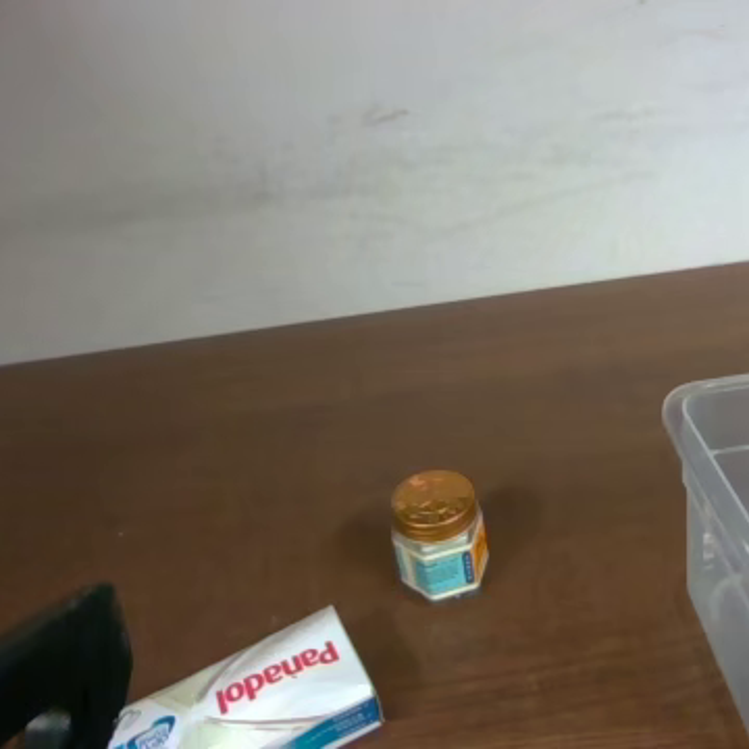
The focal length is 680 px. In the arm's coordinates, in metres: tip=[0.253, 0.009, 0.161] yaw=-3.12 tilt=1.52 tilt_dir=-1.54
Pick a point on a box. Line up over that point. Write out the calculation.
Box: at (283, 695)
Going straight down, the gripper lands: below the image
Gap right in the image ≈ -0.086 m
Gap up in the image ≈ 0.100 m
Image right, in the arm's axes = (cos(yaw), sin(yaw)) = (cos(-3.12), sin(-3.12)) = (-1.000, -0.022)
Image up, in the arm's axes = (-sin(yaw), cos(yaw)) = (0.022, -1.000)
Move = gap right * image right + gap up * image up = -0.086 * (-1.000, -0.022) + 0.100 * (0.022, -1.000) = (0.088, -0.098) m
New position = tip + move = (0.253, 0.009) + (0.088, -0.098) = (0.341, -0.089) m
Distance to move = sqrt(0.088^2 + (-0.098)^2) = 0.132 m
Lined up before moving (within 0.02 m)? 0.132 >= 0.02, so no
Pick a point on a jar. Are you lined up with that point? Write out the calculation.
Jar: at (442, 552)
Going straight down, the gripper lands: below the image
Gap right in the image ≈ -0.025 m
Gap up in the image ≈ 0.164 m
Image right, in the arm's axes = (cos(yaw), sin(yaw)) = (cos(-3.12), sin(-3.12)) = (-1.000, -0.022)
Image up, in the arm's axes = (-sin(yaw), cos(yaw)) = (0.022, -1.000)
Move = gap right * image right + gap up * image up = -0.025 * (-1.000, -0.022) + 0.164 * (0.022, -1.000) = (0.029, -0.163) m
New position = tip + move = (0.253, 0.009) + (0.029, -0.163) = (0.282, -0.154) m
Distance to move = sqrt(0.029^2 + (-0.163)^2) = 0.166 m
Lined up (within 0.02 m)? 0.166 >= 0.02, so no
